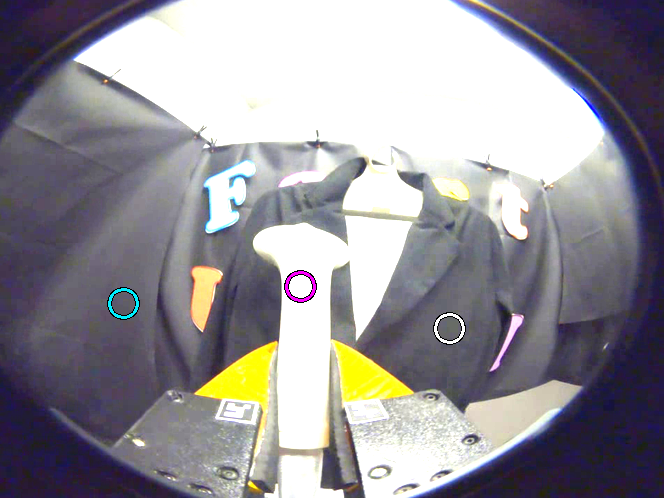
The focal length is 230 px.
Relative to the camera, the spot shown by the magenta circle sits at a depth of 14 centimeters.
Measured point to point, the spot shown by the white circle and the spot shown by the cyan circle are 93 centimeters apart.
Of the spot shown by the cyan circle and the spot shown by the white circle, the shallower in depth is the spot shown by the white circle.
